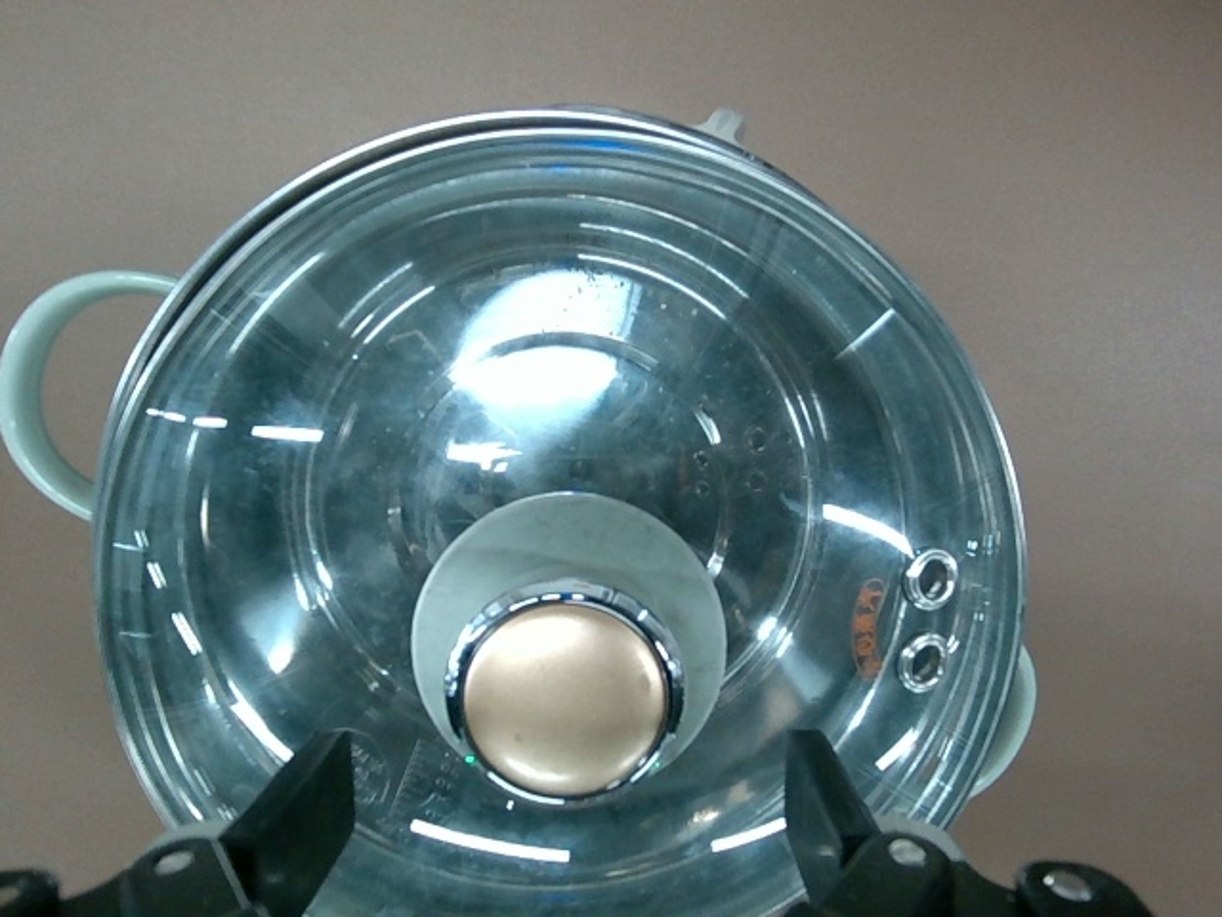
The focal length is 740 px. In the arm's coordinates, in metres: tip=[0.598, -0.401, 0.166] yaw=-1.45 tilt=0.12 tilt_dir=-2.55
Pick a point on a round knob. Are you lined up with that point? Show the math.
Round knob: at (564, 690)
Where the gripper would land: (570, 746)
Offset right in the image: about -0.001 m
Offset up in the image: about 0.025 m
Image right, in the arm's axes = (cos(yaw), sin(yaw)) = (cos(-1.45), sin(-1.45)) = (0.121, -0.993)
Image up, in the arm's axes = (-sin(yaw), cos(yaw)) = (0.993, 0.121)
Move = offset right * image right + offset up * image up = -0.001 * (0.121, -0.993) + 0.025 * (0.993, 0.121) = (0.025, 0.004) m
Goal = tip + move = (0.598, -0.401) + (0.025, 0.004) = (0.623, -0.397) m
Length of the move = sqrt(0.025^2 + 0.004^2) = 0.025 m
Lined up (within 0.02 m)? 0.025 >= 0.02, so no
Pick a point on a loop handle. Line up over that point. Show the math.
Loop handle: at (25, 390)
Where the gripper would land: (570, 746)
Offset right in the image: about -0.145 m
Offset up in the image: about 0.077 m
Image right, in the arm's axes = (cos(yaw), sin(yaw)) = (cos(-1.45), sin(-1.45)) = (0.121, -0.993)
Image up, in the arm's axes = (-sin(yaw), cos(yaw)) = (0.993, 0.121)
Move = offset right * image right + offset up * image up = -0.145 * (0.121, -0.993) + 0.077 * (0.993, 0.121) = (0.059, 0.153) m
Goal = tip + move = (0.598, -0.401) + (0.059, 0.153) = (0.657, -0.248) m
Length of the move = sqrt(0.059^2 + 0.153^2) = 0.164 m
Lined up before moving (within 0.02 m)? 0.164 >= 0.02, so no
